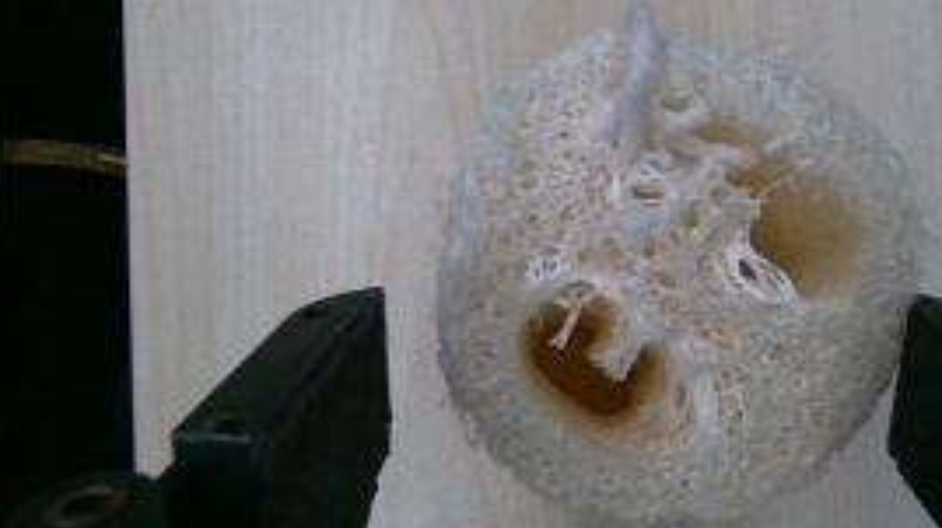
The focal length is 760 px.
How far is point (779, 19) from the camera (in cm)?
17.3
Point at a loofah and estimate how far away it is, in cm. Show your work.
Position in the image: (677, 270)
Opposite edges: (586, 507), (759, 53)
Span in pixels = sqrt((759 - 586)**2 + (507 - 53)**2) = 486 px
Physical span ~ 5.9 cm
Depth = focal length * physical span / span in pixels = 760 * 5.9 / 486 = 9.2 cm
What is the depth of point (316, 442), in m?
0.076
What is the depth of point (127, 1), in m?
0.180
